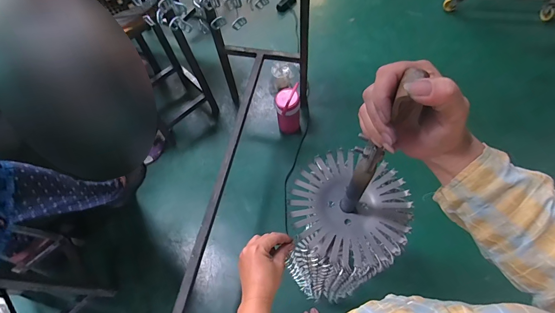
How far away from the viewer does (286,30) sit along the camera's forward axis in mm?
1930

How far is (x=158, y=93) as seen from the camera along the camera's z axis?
168.8cm

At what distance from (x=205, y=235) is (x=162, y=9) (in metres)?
0.642

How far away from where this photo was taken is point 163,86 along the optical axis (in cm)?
168.8

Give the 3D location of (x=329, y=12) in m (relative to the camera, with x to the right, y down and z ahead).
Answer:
(0.303, -0.842, 1.780)

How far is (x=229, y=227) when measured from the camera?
4.260ft

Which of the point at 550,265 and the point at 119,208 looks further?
the point at 119,208

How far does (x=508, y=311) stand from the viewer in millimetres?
242

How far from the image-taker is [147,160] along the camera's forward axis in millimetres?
1445

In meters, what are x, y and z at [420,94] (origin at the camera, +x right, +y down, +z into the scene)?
(0.105, -0.045, 0.222)

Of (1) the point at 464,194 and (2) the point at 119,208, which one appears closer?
(1) the point at 464,194

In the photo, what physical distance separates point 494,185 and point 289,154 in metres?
1.209

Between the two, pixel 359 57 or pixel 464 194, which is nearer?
pixel 464 194

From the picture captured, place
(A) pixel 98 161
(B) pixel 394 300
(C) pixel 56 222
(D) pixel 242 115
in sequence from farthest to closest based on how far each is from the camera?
(A) pixel 98 161 → (C) pixel 56 222 → (D) pixel 242 115 → (B) pixel 394 300

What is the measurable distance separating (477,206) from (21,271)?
1523mm

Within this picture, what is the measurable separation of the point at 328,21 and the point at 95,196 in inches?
58.97

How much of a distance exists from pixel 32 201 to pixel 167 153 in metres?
0.653

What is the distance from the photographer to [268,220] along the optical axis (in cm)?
125.2

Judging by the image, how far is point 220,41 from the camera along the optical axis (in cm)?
127.5

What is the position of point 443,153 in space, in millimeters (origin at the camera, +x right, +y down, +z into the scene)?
(151, -3, 276)

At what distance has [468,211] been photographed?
0.962 feet

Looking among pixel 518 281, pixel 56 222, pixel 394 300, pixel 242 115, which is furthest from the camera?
pixel 56 222

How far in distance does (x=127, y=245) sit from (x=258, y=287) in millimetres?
1050
